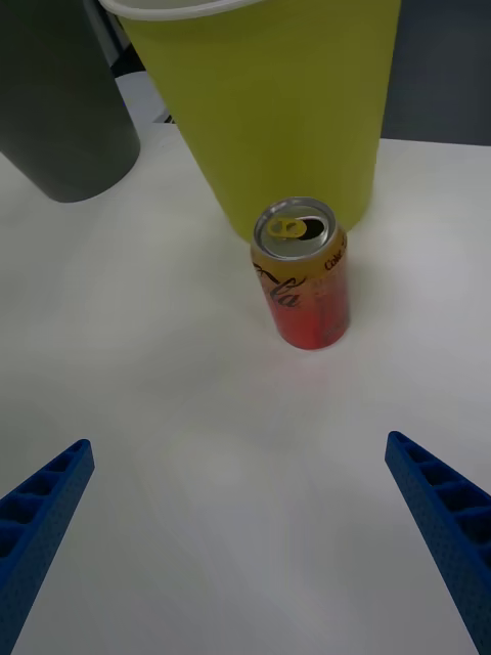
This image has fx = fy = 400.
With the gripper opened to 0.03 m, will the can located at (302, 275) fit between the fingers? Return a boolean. false
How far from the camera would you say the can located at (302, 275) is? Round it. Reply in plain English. Around 0.25 m.
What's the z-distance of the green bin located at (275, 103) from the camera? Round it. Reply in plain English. Somewhere near 0.26 m.
